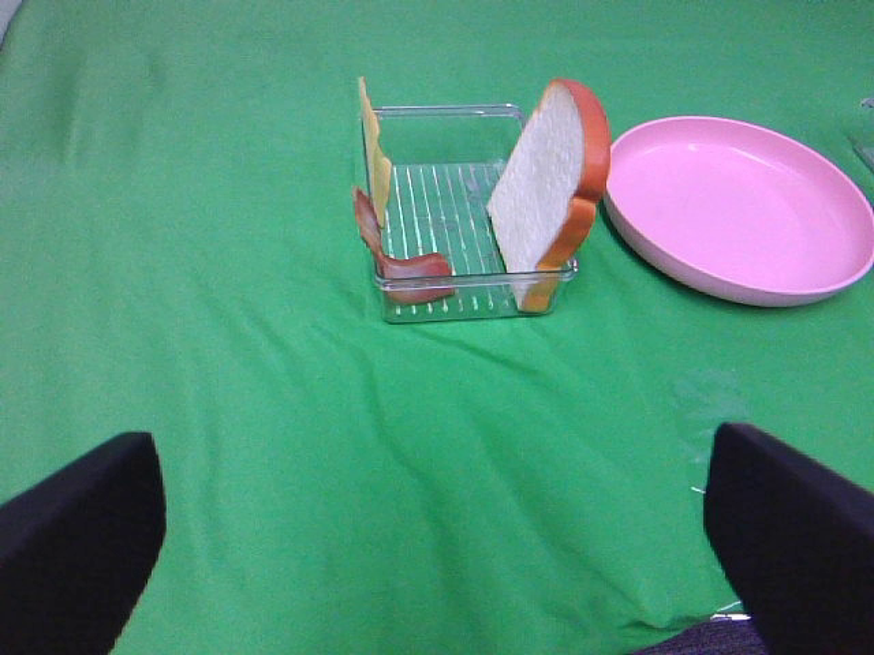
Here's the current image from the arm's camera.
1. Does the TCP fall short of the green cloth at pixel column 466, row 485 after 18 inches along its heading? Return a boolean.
False
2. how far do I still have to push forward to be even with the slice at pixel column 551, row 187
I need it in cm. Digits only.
32.5
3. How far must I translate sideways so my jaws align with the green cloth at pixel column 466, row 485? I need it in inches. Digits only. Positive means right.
+0.9
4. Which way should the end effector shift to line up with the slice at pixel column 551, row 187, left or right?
right
